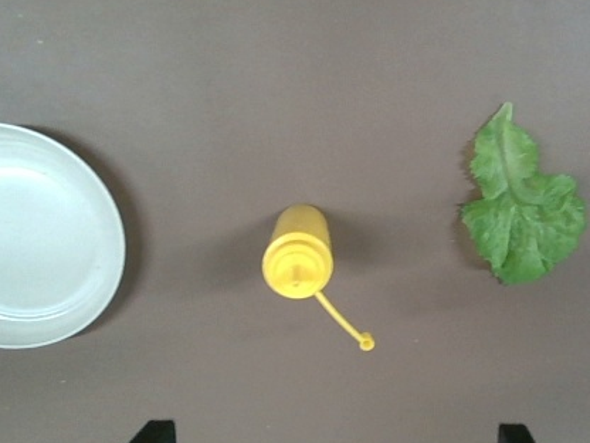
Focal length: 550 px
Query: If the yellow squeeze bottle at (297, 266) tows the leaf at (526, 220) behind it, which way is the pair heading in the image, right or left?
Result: left
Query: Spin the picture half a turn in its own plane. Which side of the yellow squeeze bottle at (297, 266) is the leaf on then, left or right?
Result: left
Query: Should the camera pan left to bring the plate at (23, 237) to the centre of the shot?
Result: yes
